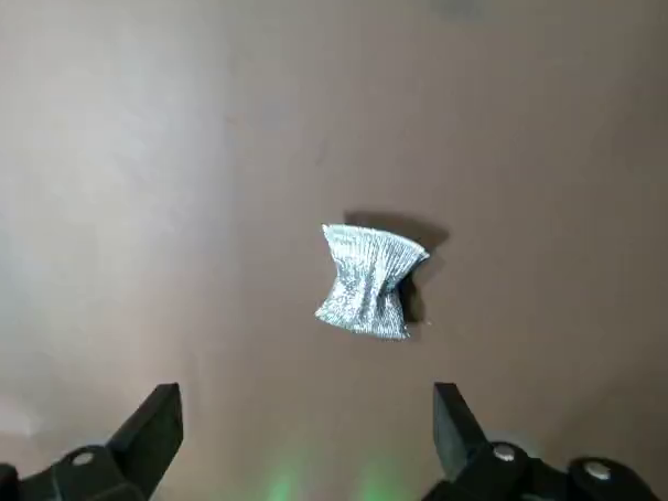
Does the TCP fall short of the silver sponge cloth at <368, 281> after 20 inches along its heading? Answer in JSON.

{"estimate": false}

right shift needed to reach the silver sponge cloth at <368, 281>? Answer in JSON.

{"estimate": true}

